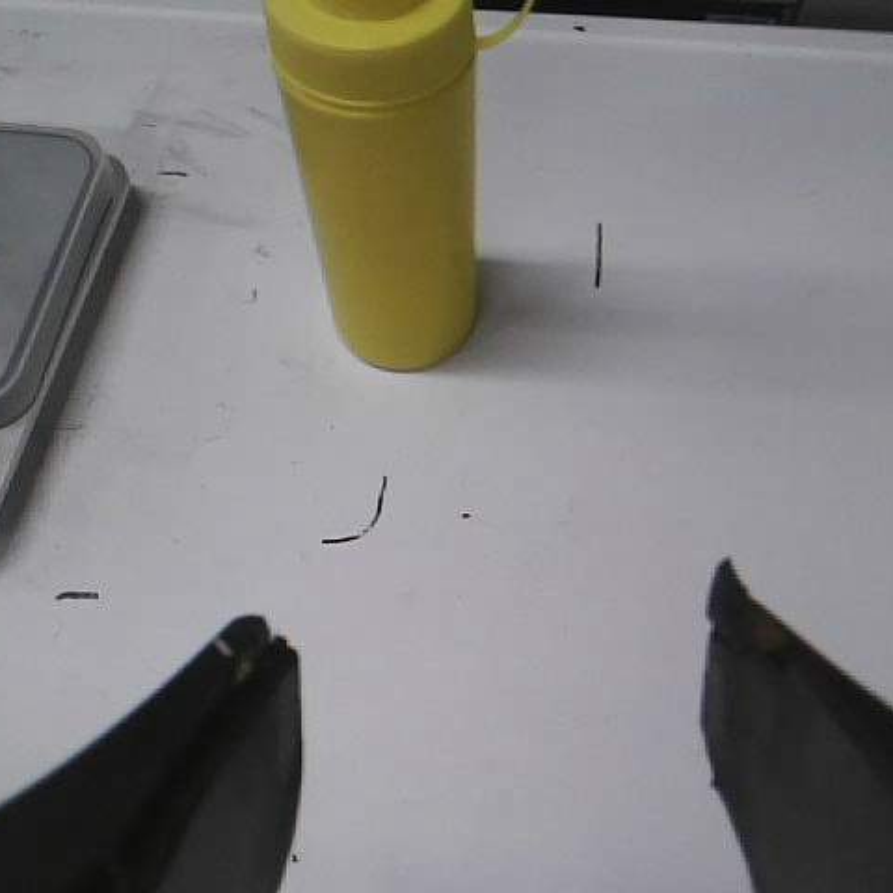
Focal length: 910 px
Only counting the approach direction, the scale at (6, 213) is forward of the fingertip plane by 0.290 metres.
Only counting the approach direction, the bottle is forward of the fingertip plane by 0.177 metres.
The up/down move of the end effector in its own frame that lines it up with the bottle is 0.073 metres up.
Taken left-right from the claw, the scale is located 0.201 metres left.
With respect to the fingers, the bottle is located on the left.
